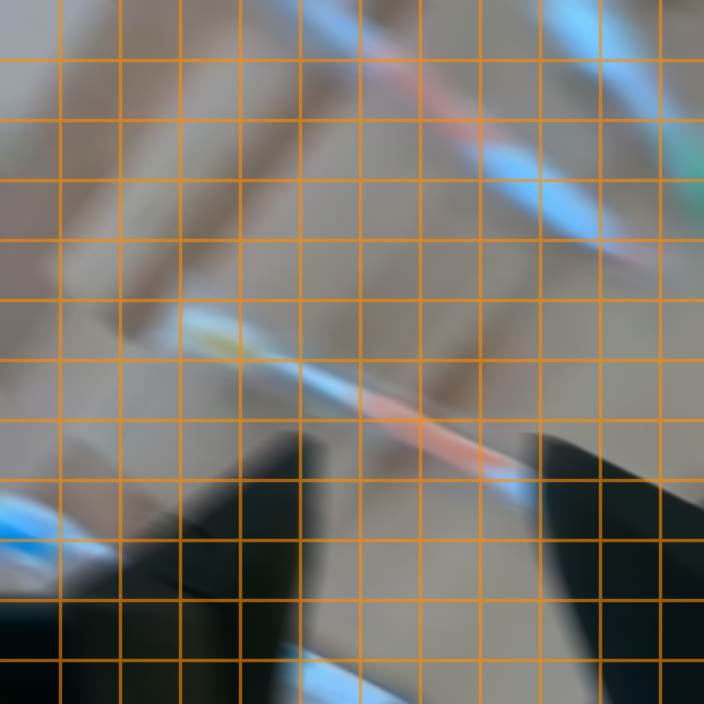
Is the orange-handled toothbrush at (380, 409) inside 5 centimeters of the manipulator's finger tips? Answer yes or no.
No.
